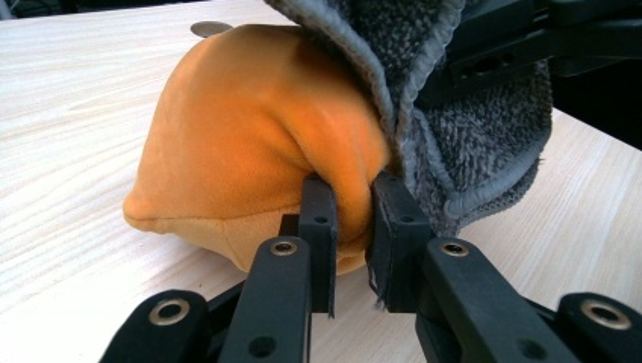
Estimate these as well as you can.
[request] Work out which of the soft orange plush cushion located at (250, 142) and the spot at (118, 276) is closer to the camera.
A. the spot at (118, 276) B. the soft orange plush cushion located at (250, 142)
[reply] B.
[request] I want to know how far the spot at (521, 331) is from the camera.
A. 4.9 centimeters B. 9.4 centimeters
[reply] A.
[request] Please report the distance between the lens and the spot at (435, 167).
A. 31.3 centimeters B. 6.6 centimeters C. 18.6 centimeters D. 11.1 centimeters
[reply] D.
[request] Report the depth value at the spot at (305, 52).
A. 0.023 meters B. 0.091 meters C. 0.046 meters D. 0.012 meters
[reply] B.
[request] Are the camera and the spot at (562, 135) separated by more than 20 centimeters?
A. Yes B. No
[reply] A.
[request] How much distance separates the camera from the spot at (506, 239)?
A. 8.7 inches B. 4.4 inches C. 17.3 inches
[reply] A.
